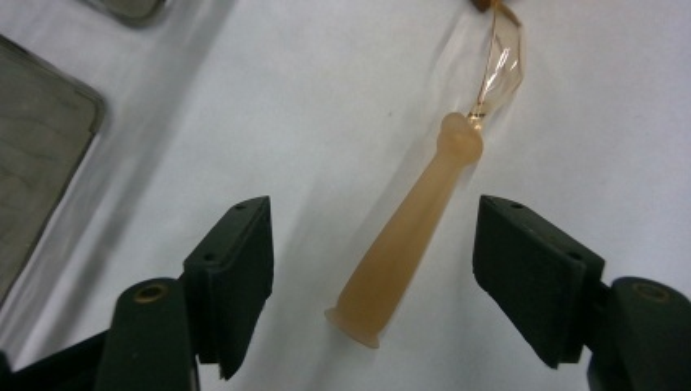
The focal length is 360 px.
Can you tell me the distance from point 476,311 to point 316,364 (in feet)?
0.200

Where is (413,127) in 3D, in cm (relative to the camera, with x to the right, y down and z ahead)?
(2.6, -2.6, 13.5)

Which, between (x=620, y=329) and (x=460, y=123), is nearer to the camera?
(x=620, y=329)

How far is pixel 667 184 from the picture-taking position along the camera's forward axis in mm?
135

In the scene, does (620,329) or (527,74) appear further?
(527,74)

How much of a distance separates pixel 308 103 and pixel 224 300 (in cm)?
8.9

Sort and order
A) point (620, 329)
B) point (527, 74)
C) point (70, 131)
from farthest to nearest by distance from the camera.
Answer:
point (527, 74) → point (70, 131) → point (620, 329)

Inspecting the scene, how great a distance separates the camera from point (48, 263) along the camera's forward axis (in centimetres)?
12.6

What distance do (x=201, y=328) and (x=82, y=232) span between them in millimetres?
93

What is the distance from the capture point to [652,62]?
14.0 centimetres

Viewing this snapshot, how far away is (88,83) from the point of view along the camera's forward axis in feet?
0.434

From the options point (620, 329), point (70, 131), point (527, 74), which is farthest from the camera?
point (527, 74)

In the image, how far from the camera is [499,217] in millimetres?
87

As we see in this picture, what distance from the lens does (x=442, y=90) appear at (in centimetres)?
13.7

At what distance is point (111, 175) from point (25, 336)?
6.3cm

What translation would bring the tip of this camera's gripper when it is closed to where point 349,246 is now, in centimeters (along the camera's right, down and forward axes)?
(-0.8, 1.1, 1.7)

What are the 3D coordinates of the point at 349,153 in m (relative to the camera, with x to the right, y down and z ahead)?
(0.002, -0.016, 0.133)

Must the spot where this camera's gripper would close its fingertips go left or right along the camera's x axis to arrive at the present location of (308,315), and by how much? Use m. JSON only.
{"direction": "left", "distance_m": 0.023}

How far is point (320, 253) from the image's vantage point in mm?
130

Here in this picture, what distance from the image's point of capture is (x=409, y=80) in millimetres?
137

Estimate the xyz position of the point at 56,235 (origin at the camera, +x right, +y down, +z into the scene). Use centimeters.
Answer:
(-10.5, 1.4, 12.7)

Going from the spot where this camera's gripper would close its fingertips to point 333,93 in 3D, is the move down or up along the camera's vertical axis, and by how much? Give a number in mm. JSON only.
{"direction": "up", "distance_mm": 47}

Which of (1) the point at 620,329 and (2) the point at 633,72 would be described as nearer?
(1) the point at 620,329

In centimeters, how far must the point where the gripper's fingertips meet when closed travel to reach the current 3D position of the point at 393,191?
2.3

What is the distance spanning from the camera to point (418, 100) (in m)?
0.136

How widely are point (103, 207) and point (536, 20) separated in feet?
0.596

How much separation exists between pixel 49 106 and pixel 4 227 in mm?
40
